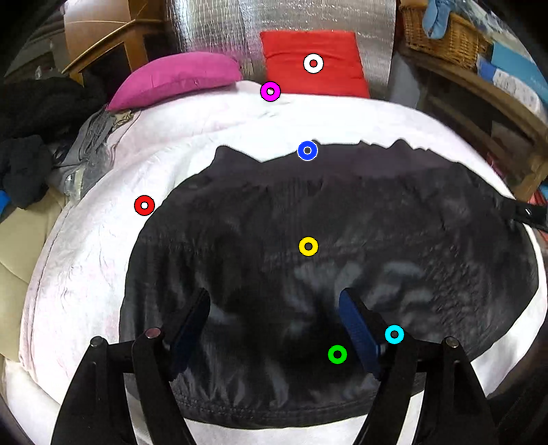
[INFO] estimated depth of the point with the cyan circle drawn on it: 6.8 centimetres
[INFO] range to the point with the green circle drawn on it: 11.3 centimetres
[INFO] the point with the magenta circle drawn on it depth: 53.7 centimetres
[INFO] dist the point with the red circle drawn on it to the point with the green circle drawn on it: 34.3 centimetres
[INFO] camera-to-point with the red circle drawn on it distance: 30.3 centimetres
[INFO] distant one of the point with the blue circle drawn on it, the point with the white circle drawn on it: the point with the white circle drawn on it
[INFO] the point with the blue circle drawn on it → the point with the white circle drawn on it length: 60.0 centimetres
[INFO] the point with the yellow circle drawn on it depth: 16.3 centimetres
